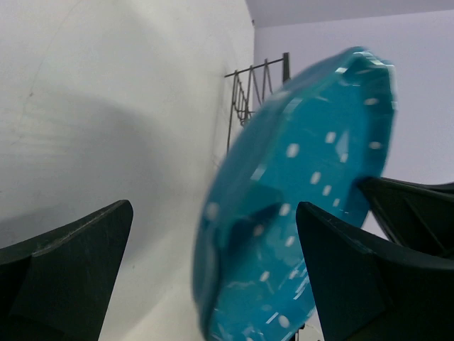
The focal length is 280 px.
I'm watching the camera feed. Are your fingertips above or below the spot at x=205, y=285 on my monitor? Above
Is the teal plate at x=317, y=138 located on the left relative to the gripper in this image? No
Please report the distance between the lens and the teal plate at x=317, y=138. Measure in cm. 16.0 cm
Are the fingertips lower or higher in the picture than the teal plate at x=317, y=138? Lower
